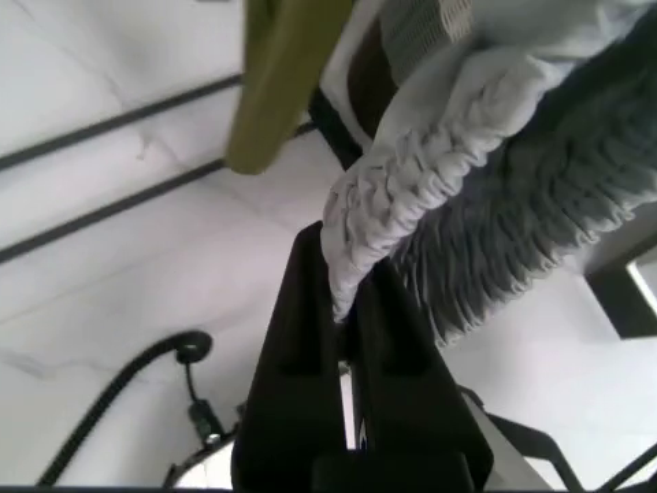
camera range gap the surface at (362, 97) over the surface at (223, 370):
15.5 centimeters
dist the surface at (223, 370) to the surface at (374, 25):
63.5 centimeters
nearer the camera, the surface at (204, 415) or the surface at (374, 25):
the surface at (204, 415)
straight-line distance the surface at (137, 411) to the surface at (204, 415):
23.4 centimeters
closest to lens, the surface at (649, 364) or the surface at (137, 411):
the surface at (137, 411)
point-to-point distance the surface at (649, 364)–the surface at (362, 97):
78.4 centimeters
distance from camera to the surface at (48, 41):
75.2 centimeters
